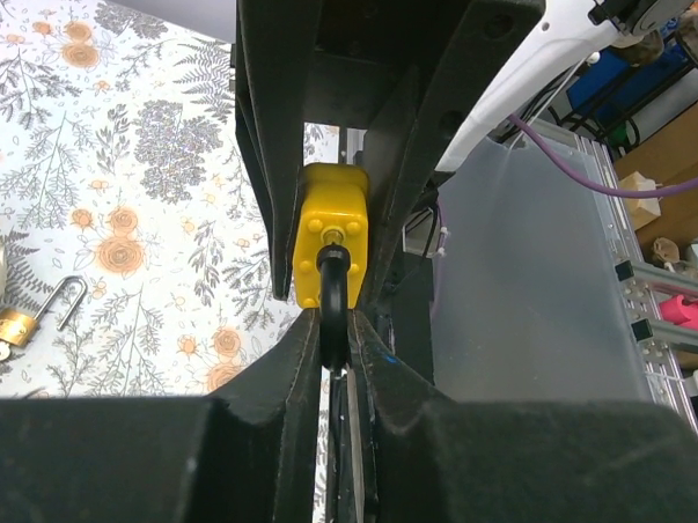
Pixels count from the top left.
[request] Please estimate how far the spot at pixel 126,197 lies from the spot at pixel 575,351. (Unit: inches)
[reply] 24.7 inches
[request] Assess if the spot at pixel 575,351 is at a larger distance from the camera than the spot at pixel 26,186. Yes or no?
[reply] Yes
[request] Depth check: is the spot at pixel 114,360 in front of the spot at pixel 126,105 from the camera's point of view? Yes or no?
[reply] Yes
[request] Judging by depth only, is the spot at pixel 126,197 nearer to the viewer than the spot at pixel 610,374? Yes or no?
[reply] Yes
[request] Determine whether the spot at pixel 623,376 is positioned at a distance of less than 60 inches from the camera. Yes or no?
[reply] Yes
